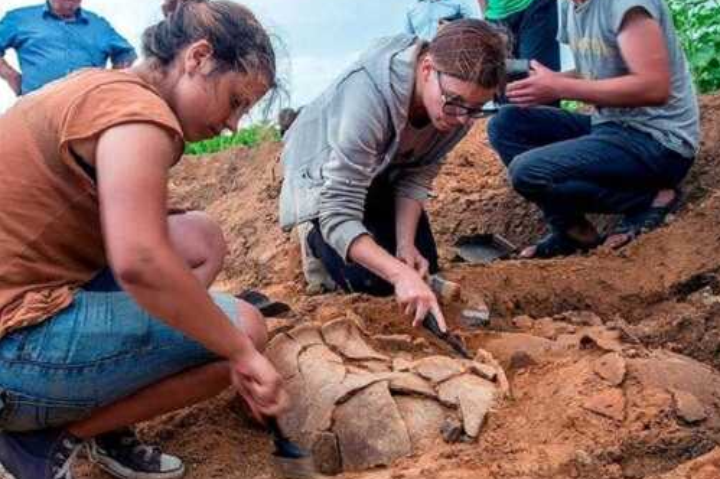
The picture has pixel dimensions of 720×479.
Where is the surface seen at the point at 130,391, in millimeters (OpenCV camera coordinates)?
(-542, 360, 2200)

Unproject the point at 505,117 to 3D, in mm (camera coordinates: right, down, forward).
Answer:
(677, -567, 4403)

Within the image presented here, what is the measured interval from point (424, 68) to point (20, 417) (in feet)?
5.26

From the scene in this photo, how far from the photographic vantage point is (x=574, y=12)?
4.03 metres

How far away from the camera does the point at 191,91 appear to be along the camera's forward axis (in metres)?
2.05

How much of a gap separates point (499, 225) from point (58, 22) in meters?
2.78

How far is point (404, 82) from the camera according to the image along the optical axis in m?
3.06

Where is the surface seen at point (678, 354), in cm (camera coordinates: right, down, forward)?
(96, 35, 287)

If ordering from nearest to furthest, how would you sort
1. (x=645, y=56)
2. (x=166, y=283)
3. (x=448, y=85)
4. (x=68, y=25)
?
(x=166, y=283), (x=448, y=85), (x=645, y=56), (x=68, y=25)

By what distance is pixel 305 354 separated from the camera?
269 cm

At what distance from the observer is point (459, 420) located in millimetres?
2404

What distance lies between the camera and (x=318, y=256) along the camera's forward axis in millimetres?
3824

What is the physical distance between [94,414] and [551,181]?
2.43 m

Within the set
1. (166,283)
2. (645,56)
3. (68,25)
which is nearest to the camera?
(166,283)

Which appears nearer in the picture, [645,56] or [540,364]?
[540,364]

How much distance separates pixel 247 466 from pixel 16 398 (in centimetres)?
66

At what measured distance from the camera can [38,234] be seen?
207cm

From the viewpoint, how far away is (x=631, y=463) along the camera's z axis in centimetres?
215

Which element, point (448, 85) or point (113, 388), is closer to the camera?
point (113, 388)

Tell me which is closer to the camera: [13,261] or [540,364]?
[13,261]

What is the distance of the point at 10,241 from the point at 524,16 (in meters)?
3.43

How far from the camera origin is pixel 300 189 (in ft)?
10.7

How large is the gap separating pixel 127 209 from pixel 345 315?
1.30m
